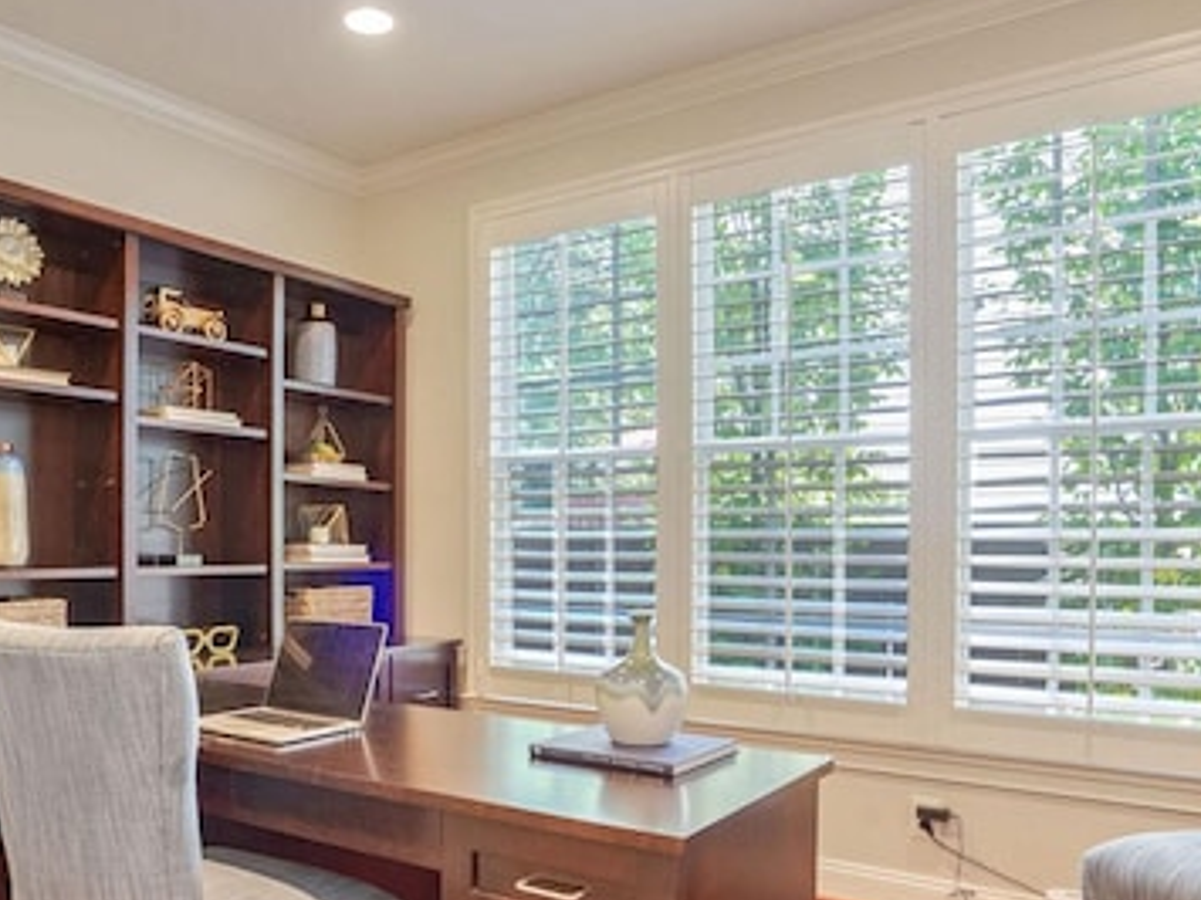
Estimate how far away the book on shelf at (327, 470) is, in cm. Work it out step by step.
Edges: (285, 468), (368, 472)
Physical size ≈ 31.4 cm
Apparent size = sqrt((368 - 285)^2 + (472 - 468)^2) = 83 px
Focal length ≈ 1070 px
Depth = focal length * physical size / apparent size = 1070 * 31.4 / 83 = 404.8 cm
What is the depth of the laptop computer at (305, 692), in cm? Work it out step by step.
Edges: (202, 714), (369, 712)
Physical size ≈ 34.5 cm
Apparent size = sqrt((369 - 202)^2 + (714 - 712)^2) = 167 px
Depth = focal length * physical size / apparent size = 1070 * 34.5 / 167 = 221.0 cm
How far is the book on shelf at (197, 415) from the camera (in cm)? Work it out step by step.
Edges: (140, 410), (243, 422)
Physical size ≈ 34.4 cm
Apparent size = sqrt((243 - 140)^2 + (422 - 410)^2) = 104 px
Depth = focal length * physical size / apparent size = 1070 * 34.4 / 104 = 353.9 cm
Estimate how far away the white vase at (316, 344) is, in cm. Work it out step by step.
Edges: (314, 301), (314, 385)
Physical size ≈ 31.7 cm
Apparent size = 385 - 301 = 84 px
Depth = focal length * physical size / apparent size = 1070 * 31.7 / 84 = 403.8 cm
